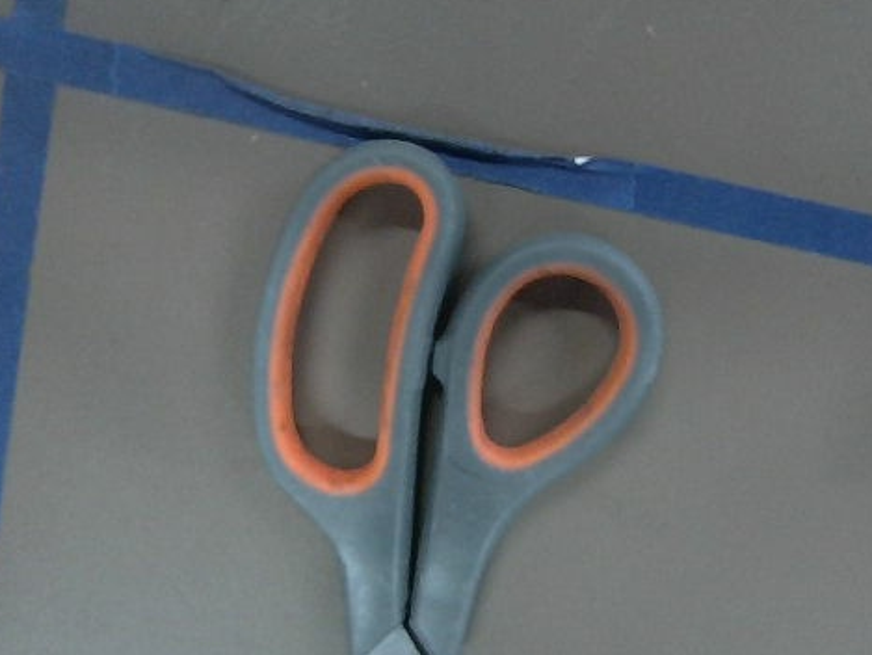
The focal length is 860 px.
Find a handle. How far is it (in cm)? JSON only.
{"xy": [363, 505], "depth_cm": 17.3}
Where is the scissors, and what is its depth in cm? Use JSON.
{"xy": [408, 614], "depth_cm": 18.1}
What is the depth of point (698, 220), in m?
0.17
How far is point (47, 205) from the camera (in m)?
0.17
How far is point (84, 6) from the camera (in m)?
0.16
